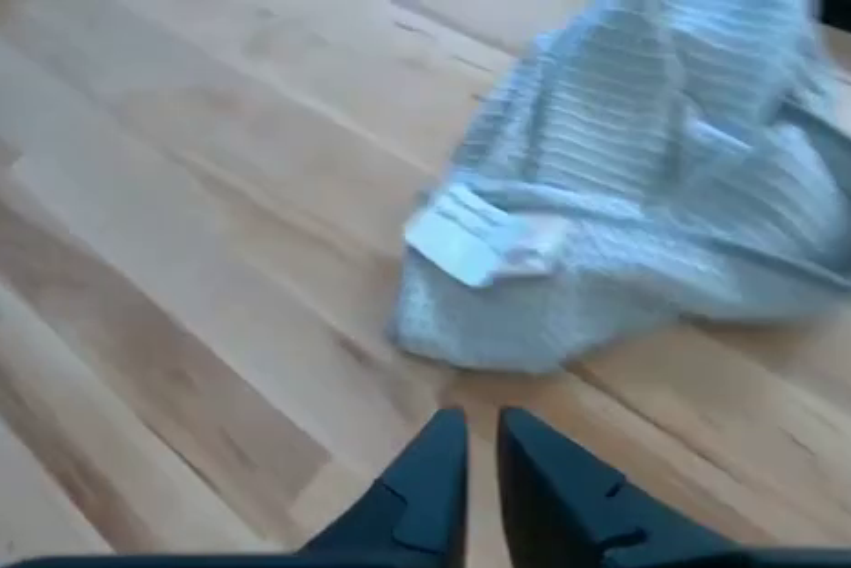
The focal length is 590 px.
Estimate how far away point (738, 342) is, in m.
0.24
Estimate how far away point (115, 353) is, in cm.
28.8
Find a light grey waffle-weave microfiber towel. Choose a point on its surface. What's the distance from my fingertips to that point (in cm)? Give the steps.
Where the fingertips would meet: pixel (490, 431), depth ≈ 10.9 cm
Light grey waffle-weave microfiber towel: pixel (652, 136), depth ≈ 26.8 cm
Forward = object depth − fingertip depth = 26.8 − 10.9 = 15.9 cm
Right of the fingertips ≈ 8.9 cm
Down from the fingertips ≈ -10.7 cm
Straight-line distance = √(forward² + right² + down²) = √(15.9² + 8.9² + (-10.7)²) = 21.1 cm
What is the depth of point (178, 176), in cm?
32.8
